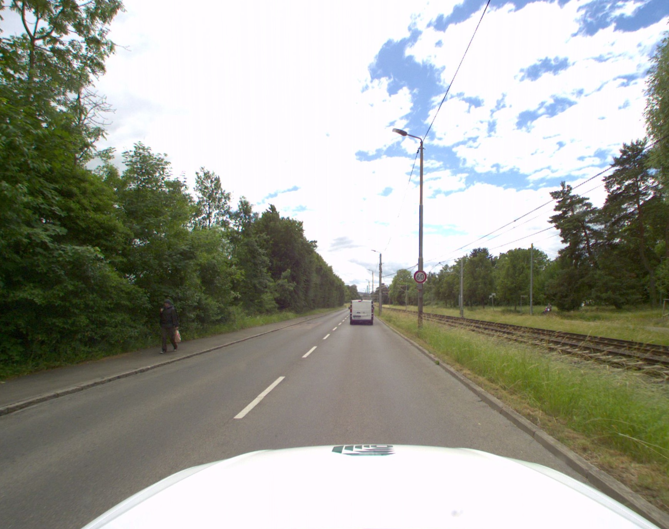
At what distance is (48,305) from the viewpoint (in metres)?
8.82

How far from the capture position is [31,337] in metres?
8.74

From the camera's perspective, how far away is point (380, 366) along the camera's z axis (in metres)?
9.24

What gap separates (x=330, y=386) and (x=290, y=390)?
0.79 metres

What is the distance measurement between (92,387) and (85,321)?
109 inches

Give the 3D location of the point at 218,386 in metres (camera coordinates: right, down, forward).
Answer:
(-2.22, 2.34, 7.16)

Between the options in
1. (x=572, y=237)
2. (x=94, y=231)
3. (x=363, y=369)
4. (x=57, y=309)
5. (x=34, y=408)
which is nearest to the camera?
(x=34, y=408)

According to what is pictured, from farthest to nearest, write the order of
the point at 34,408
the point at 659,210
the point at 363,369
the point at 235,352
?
1. the point at 659,210
2. the point at 235,352
3. the point at 363,369
4. the point at 34,408

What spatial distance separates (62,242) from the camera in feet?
34.6

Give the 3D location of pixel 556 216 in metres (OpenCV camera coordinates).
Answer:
(24.19, -5.10, 39.61)

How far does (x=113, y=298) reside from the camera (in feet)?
36.8

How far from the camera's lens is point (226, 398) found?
6.10 m

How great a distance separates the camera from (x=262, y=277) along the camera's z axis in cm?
3206

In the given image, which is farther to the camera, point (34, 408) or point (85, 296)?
point (85, 296)

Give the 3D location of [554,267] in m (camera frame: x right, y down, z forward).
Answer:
(25.50, 0.39, 41.60)

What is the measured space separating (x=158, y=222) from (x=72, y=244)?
10.0 feet

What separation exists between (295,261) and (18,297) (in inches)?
1517

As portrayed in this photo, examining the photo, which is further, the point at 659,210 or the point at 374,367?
the point at 659,210

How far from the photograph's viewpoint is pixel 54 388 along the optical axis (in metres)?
7.07

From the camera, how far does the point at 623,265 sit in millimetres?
34634

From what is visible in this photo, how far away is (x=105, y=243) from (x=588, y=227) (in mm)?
42748

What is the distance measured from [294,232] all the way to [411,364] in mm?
38264

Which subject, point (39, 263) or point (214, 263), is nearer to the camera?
point (39, 263)
